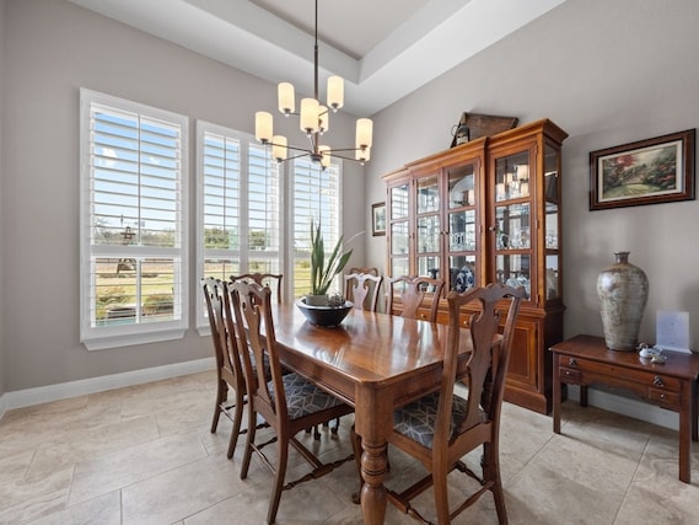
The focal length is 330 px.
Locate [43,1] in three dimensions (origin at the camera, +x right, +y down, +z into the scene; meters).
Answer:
(-2.45, -2.10, 2.76)

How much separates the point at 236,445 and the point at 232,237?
2188 millimetres

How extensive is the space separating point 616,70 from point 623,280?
62.8 inches

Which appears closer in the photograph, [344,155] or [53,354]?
[53,354]

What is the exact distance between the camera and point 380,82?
12.6ft

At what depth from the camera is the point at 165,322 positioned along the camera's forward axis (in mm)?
3254

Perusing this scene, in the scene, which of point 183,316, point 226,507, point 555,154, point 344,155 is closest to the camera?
point 226,507

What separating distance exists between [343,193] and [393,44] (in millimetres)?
1820

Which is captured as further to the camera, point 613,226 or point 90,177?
point 90,177

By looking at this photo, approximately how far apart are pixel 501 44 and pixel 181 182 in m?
3.38

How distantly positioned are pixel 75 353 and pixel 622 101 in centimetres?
480

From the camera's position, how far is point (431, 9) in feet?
9.82

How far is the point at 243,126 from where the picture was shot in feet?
12.2

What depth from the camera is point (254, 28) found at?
312cm

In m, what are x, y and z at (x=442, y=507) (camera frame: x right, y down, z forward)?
(0.34, 0.89, 1.17)

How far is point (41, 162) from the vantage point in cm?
275

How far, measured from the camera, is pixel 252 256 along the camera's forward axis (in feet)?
12.3

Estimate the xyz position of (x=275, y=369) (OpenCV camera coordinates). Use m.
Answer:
(-0.32, 0.47, 1.45)

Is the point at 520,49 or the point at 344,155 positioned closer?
the point at 520,49

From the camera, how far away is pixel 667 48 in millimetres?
2121

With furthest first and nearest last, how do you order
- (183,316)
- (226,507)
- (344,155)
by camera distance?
1. (344,155)
2. (183,316)
3. (226,507)

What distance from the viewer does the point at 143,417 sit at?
248cm

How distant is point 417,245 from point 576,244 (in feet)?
4.65
